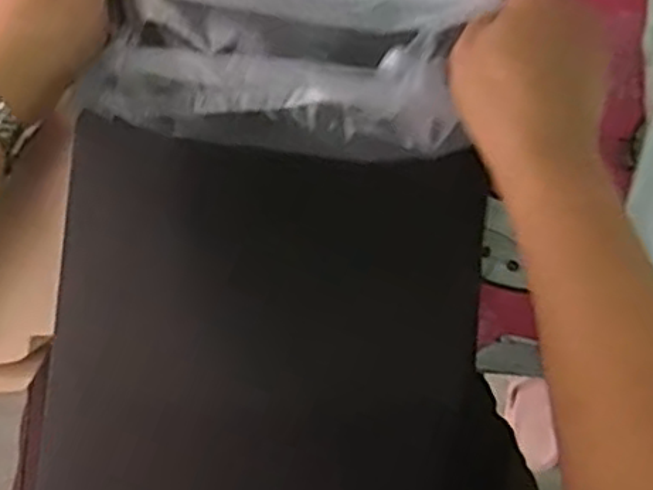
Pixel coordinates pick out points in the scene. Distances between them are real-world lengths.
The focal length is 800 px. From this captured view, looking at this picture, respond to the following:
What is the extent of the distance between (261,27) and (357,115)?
2.78 inches

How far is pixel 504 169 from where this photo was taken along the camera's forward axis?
1.257 feet

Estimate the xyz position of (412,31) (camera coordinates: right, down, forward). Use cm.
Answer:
(4.6, -11.0, 43.1)

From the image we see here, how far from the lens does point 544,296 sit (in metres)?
0.37

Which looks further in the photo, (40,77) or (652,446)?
(40,77)

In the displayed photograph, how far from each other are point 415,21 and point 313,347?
0.26m

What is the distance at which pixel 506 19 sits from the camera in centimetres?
40.1

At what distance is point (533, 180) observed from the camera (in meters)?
0.38

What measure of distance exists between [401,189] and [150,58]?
0.21 meters

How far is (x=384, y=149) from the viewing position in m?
0.44

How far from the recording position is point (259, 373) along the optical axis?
1.987 ft

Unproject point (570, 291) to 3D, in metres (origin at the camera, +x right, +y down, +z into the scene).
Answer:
(0.111, 0.022, 0.361)

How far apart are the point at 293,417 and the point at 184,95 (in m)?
0.26

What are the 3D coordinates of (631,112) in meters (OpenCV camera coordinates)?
(0.220, -0.094, 0.582)

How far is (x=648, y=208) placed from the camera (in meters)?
0.55

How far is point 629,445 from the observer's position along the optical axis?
0.33 meters

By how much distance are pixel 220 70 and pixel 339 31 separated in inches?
2.64

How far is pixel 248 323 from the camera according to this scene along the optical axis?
0.61 metres

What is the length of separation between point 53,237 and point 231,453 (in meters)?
0.20

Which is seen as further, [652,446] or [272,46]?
[272,46]
